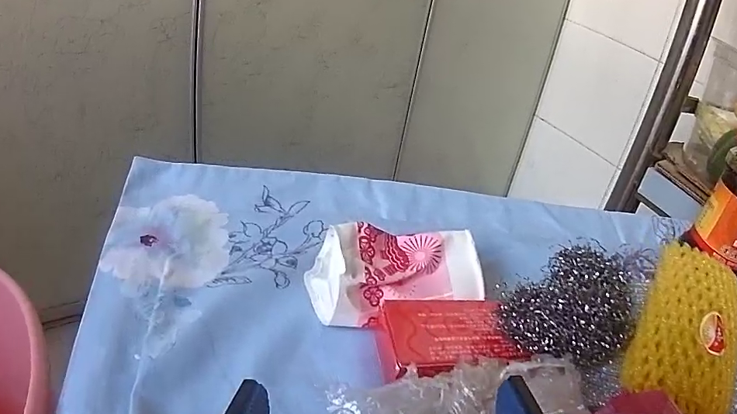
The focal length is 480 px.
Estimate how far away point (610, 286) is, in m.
0.200
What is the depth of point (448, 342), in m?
0.219
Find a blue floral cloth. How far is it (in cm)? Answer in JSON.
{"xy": [196, 302], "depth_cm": 23.4}
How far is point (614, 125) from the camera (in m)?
0.907
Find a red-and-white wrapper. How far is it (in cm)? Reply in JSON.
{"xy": [365, 263], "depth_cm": 23.9}
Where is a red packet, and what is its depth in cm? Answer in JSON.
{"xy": [429, 337], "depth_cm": 21.9}
